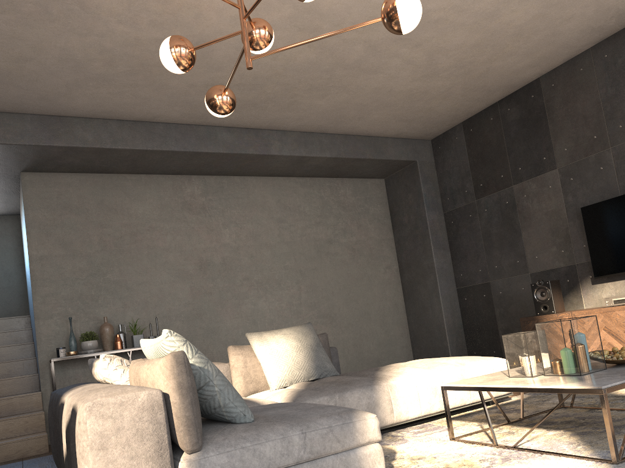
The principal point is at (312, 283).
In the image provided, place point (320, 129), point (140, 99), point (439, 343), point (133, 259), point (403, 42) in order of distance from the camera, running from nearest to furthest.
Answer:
point (403, 42) < point (140, 99) < point (133, 259) < point (320, 129) < point (439, 343)

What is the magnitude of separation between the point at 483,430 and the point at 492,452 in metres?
0.47

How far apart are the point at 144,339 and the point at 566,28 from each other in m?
4.60

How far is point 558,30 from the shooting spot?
481cm

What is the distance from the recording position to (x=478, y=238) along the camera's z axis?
668 cm

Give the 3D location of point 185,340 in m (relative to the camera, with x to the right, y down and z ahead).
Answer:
(-0.49, 0.22, 2.08)

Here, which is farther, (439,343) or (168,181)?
(439,343)

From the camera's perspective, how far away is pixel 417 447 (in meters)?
2.82

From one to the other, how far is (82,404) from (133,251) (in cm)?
436

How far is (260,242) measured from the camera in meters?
6.66

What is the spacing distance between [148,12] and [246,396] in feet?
9.00

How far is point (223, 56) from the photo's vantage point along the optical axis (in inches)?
175

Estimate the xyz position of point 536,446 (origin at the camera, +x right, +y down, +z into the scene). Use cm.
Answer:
(105, 76, 251)

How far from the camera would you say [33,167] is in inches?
214

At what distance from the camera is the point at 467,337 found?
696 centimetres

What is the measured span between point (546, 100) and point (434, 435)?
4250mm

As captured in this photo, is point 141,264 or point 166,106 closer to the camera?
point 166,106

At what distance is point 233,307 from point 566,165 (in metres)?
3.94

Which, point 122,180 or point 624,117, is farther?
point 122,180

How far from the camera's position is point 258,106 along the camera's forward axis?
547 cm

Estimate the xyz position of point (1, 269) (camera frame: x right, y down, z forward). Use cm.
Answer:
(-390, -17, 675)

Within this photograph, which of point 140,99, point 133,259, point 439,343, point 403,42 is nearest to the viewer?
point 403,42

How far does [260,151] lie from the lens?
6.01 metres
